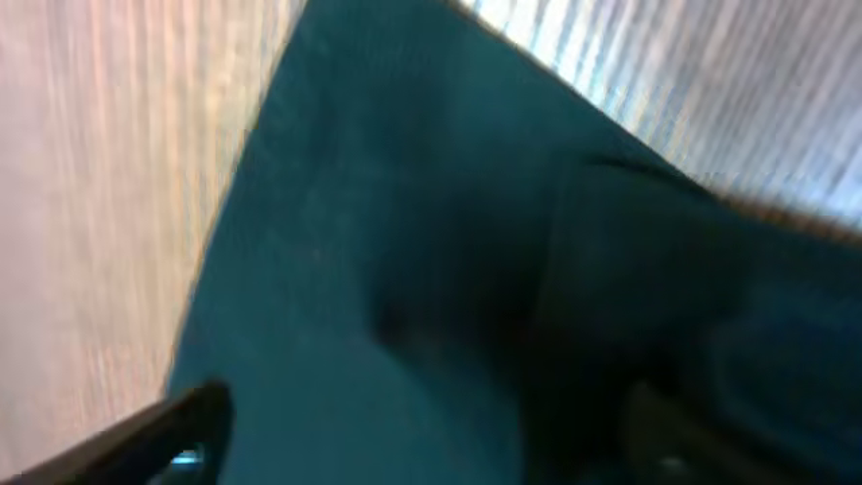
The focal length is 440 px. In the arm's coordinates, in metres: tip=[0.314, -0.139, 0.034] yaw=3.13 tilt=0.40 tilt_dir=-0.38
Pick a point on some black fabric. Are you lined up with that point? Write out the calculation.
Black fabric: pixel (474, 267)
Spot straight below the gripper: (479, 319)
Offset right in the image ≈ -0.002 m
Offset up in the image ≈ 0.017 m
Image right, in the arm's axes = (cos(yaw), sin(yaw)) = (cos(3.13), sin(3.13)) = (-1.000, 0.012)
Image up, in the arm's axes = (-sin(yaw), cos(yaw)) = (-0.012, -1.000)
Move = offset right * image right + offset up * image up = -0.002 * (-1.000, 0.012) + 0.017 * (-0.012, -1.000) = (0.002, -0.017) m
Goal = tip + move = (0.314, -0.139) + (0.002, -0.017) = (0.316, -0.156) m
Length of the move = sqrt(0.002^2 + (-0.017)^2) = 0.017 m
Lined up (within 0.02 m)? 0.017 < 0.02, so yes
